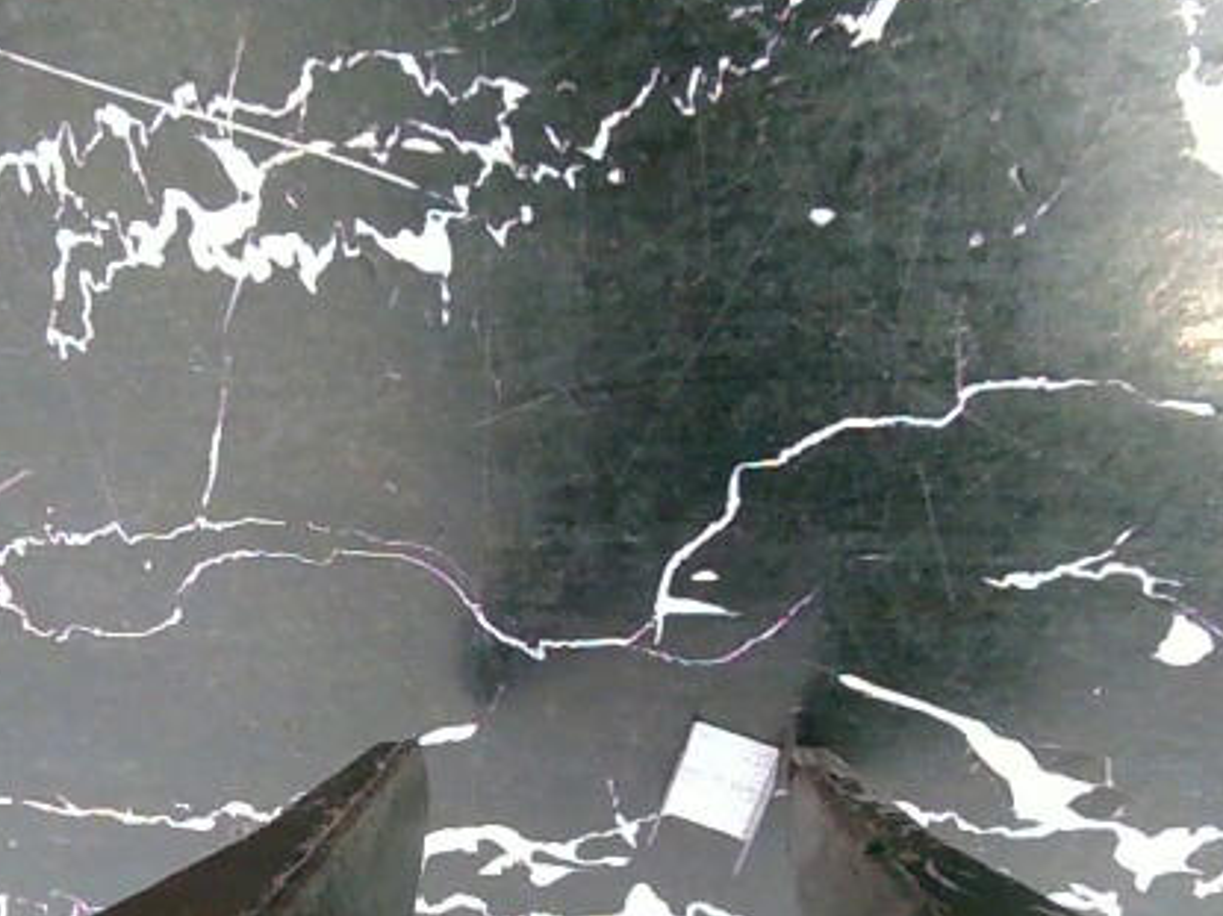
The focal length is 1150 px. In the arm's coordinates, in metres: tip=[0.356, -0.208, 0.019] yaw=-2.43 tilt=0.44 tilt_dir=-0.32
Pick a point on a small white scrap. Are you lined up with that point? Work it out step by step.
Small white scrap: pixel (723, 781)
Spot straight below the gripper: (618, 739)
Offset right in the image ~ 0.015 m
Offset up in the image ~ -0.005 m
Image right, in the arm's axes = (cos(yaw), sin(yaw)) = (cos(-2.43), sin(-2.43)) = (-0.757, -0.653)
Image up, in the arm's axes = (-sin(yaw), cos(yaw)) = (0.653, -0.757)
Move = offset right * image right + offset up * image up = 0.015 * (-0.757, -0.653) + (-0.005) * (0.653, -0.757) = (-0.015, -0.006) m
Goal = tip + move = (0.356, -0.208) + (-0.015, -0.006) = (0.341, -0.214) m
Distance to move = sqrt((-0.015)**2 + (-0.006)**2) = 0.016 m
Lined up (within 0.02 m)? 0.016 < 0.02, so yes
